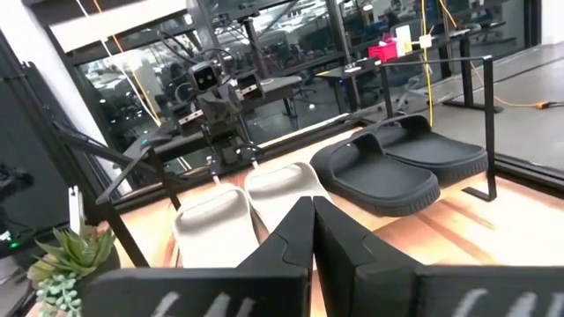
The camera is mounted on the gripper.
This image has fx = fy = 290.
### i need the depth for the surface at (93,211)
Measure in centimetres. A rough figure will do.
Roughly 70 centimetres

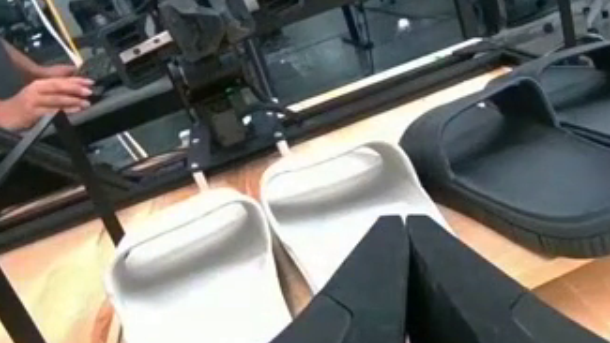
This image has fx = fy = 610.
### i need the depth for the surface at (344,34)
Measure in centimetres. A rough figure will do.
Roughly 383 centimetres

